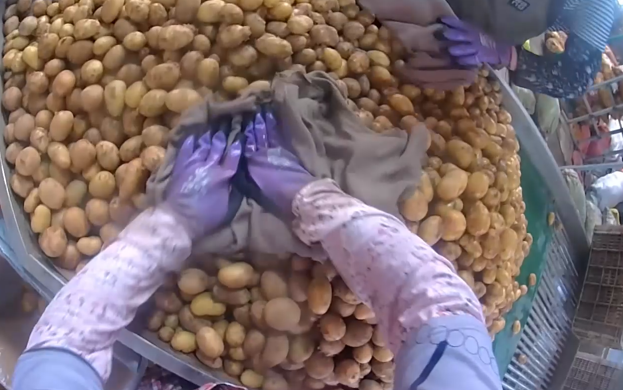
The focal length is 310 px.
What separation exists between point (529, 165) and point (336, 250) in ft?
2.817

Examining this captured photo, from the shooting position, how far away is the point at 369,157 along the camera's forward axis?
419mm

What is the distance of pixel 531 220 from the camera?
2.771 ft

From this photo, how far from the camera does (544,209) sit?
820 mm

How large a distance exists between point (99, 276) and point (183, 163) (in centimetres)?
18.4

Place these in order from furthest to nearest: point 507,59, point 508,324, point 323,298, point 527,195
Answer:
point 527,195 → point 508,324 → point 507,59 → point 323,298

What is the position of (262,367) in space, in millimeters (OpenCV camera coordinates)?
(-73, 263, 410)

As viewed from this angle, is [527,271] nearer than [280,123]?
No

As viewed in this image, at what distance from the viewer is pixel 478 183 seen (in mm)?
447

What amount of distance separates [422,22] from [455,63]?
110 mm

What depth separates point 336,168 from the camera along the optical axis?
43.5 centimetres

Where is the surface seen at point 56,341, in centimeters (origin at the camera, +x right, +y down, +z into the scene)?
(-21.8, 12.1, 17.0)

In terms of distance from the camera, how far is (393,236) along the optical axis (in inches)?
12.38

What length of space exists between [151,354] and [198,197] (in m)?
0.239

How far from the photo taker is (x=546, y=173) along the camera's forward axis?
0.827 meters

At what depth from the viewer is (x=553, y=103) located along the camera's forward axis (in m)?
1.826

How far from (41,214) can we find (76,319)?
236 mm

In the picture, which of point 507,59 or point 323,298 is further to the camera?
point 507,59

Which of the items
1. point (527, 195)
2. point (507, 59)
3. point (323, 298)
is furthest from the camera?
point (527, 195)

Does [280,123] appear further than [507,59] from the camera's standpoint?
No

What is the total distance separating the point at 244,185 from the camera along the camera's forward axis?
16.38 inches

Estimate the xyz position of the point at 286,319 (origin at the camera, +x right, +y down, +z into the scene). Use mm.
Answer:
(-32, 166, 386)

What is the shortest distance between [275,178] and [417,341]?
268mm
